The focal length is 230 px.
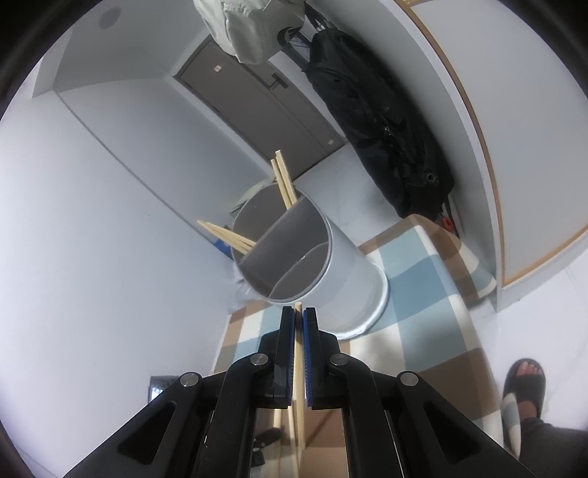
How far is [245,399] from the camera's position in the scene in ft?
0.201

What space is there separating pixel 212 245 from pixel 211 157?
3.191 ft

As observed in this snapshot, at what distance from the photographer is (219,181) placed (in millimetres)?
1837

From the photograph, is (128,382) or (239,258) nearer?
(239,258)

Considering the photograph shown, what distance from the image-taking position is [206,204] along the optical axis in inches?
62.92

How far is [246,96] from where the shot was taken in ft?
6.497

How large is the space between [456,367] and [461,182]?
0.359 m

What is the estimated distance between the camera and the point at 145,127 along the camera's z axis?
134.6 cm

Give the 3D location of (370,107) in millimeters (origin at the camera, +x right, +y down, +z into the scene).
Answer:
(117, -242, 299)

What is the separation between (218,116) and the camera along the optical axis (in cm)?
211.6

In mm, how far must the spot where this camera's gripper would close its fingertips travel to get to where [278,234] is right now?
131

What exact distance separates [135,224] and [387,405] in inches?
55.75

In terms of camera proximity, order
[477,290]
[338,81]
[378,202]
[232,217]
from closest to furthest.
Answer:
[338,81]
[477,290]
[378,202]
[232,217]

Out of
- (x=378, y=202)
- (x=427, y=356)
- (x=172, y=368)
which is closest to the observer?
(x=427, y=356)

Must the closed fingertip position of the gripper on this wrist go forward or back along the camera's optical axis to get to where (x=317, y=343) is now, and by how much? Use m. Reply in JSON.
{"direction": "back", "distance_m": 0.035}

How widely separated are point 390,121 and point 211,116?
2.524 meters

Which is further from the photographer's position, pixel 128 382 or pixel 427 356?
pixel 128 382

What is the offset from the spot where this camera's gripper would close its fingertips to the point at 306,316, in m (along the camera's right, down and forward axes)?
(0.003, -0.005, -0.014)

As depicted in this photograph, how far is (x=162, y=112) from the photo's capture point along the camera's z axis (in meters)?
1.569

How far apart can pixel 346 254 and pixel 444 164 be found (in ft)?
1.097

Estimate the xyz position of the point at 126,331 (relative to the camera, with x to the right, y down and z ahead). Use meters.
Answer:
(-0.822, 0.361, 0.799)

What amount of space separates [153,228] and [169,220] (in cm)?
14.5

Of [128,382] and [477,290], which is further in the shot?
[128,382]

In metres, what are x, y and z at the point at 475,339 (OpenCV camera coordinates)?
(0.159, 0.076, 0.147)

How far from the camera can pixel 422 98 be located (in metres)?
0.256

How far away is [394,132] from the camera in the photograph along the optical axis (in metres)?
0.325

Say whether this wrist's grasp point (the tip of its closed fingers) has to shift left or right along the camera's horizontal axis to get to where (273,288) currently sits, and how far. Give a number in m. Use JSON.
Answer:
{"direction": "left", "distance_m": 0.027}
